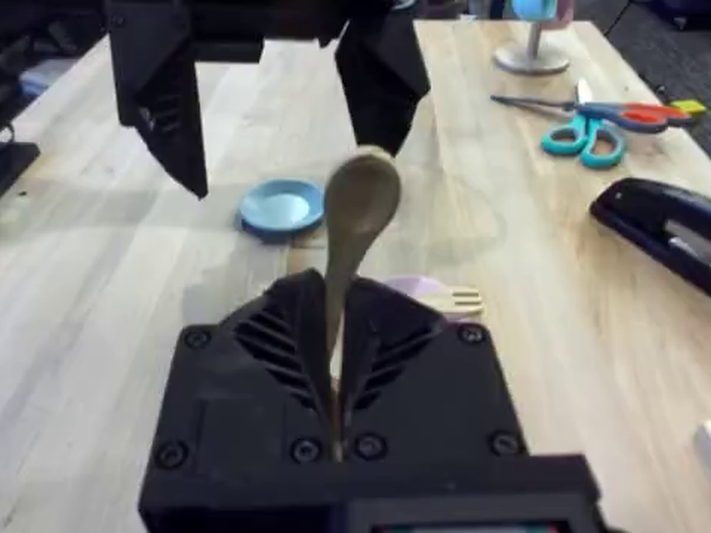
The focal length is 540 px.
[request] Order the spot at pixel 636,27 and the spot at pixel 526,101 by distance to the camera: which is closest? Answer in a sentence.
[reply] It's the spot at pixel 526,101.
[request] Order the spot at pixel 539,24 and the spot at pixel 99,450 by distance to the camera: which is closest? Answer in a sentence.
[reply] It's the spot at pixel 99,450.
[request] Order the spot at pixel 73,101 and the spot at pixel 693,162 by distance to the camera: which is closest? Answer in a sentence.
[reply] It's the spot at pixel 693,162.
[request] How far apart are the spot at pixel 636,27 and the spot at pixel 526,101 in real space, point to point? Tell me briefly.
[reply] Close to 3294 mm.
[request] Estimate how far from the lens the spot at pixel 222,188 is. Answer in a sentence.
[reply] I'd estimate 517 mm.
